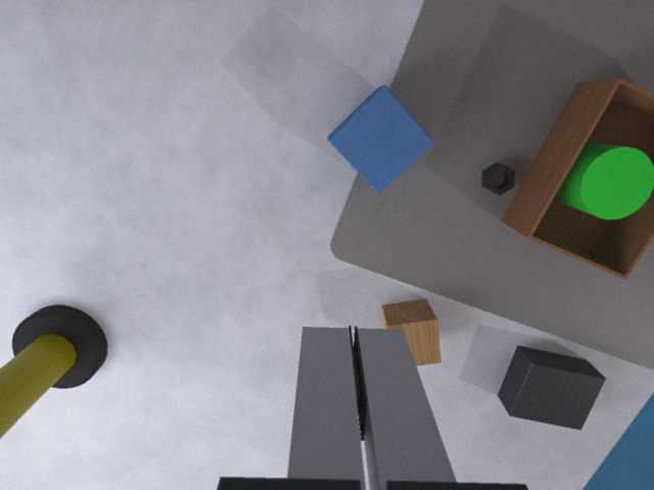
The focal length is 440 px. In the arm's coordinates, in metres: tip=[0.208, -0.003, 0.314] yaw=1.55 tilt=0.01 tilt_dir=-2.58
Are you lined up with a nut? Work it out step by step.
Nut: pixel (506, 182)
Spot straight below the gripper: (335, 183)
Error right in the picture ≈ 0.160 m
Error up in the picture ≈ 0.007 m
Picture right, in the arm's axes = (cos(yaw), sin(yaw)) = (cos(1.55), sin(1.55)) = (0.021, 1.000)
Picture up, in the arm's axes = (-sin(yaw), cos(yaw)) = (-1.000, 0.021)
Move = error right × picture right + error up × picture up = 0.160 × (0.021, 1.000) + 0.007 × (-1.000, 0.021) = (-0.004, 0.160) m
Goal = tip + move = (0.208, -0.003) + (-0.004, 0.160) = (0.204, 0.157) m
Length of the move = √((-0.004)² + 0.160²) = 0.160 m
Lined up (within 0.02 m)? 0.160 ≥ 0.02, so no
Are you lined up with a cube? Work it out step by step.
Cube: pixel (380, 139)
Spot straight below the gripper: (335, 183)
Error right in the picture ≈ 0.033 m
Error up in the picture ≈ 0.046 m
Picture right, in the arm's axes = (cos(yaw), sin(yaw)) = (cos(1.55), sin(1.55)) = (0.021, 1.000)
Picture up, in the arm's axes = (-sin(yaw), cos(yaw)) = (-1.000, 0.021)
Move = error right × picture right + error up × picture up = 0.033 × (0.021, 1.000) + 0.046 × (-1.000, 0.021) = (-0.045, 0.034) m
Goal = tip + move = (0.208, -0.003) + (-0.045, 0.034) = (0.163, 0.031) m
Length of the move = √((-0.045)² + 0.034²) = 0.056 m
Lined up (within 0.02 m)? 0.056 ≥ 0.02, so no
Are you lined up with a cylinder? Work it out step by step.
Cylinder: pixel (608, 181)
Spot straight below the gripper: (335, 183)
Error right in the picture ≈ 0.221 m
Error up in the picture ≈ 0.019 m
Picture right, in the arm's axes = (cos(yaw), sin(yaw)) = (cos(1.55), sin(1.55)) = (0.021, 1.000)
Picture up, in the arm's axes = (-sin(yaw), cos(yaw)) = (-1.000, 0.021)
Move = error right × picture right + error up × picture up = 0.221 × (0.021, 1.000) + 0.019 × (-1.000, 0.021) = (-0.014, 0.221) m
Goal = tip + move = (0.208, -0.003) + (-0.014, 0.221) = (0.194, 0.218) m
Length of the move = √((-0.014)² + 0.221²) = 0.221 m
Lined up (within 0.02 m)? 0.221 ≥ 0.02, so no
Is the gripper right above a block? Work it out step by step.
Block: pixel (416, 329)
Spot straight below the gripper: (335, 183)
Error right in the picture ≈ 0.081 m
Error up in the picture ≈ -0.128 m
Picture right, in the arm's axes = (cos(yaw), sin(yaw)) = (cos(1.55), sin(1.55)) = (0.021, 1.000)
Picture up, in the arm's axes = (-sin(yaw), cos(yaw)) = (-1.000, 0.021)
Move = error right × picture right + error up × picture up = 0.081 × (0.021, 1.000) + (-0.128) × (-1.000, 0.021) = (0.130, 0.078) m
Goal = tip + move = (0.208, -0.003) + (0.130, 0.078) = (0.338, 0.075) m
Length of the move = √(0.130² + 0.078²) = 0.152 m
Lined up (within 0.02 m)? 0.152 ≥ 0.02, so no
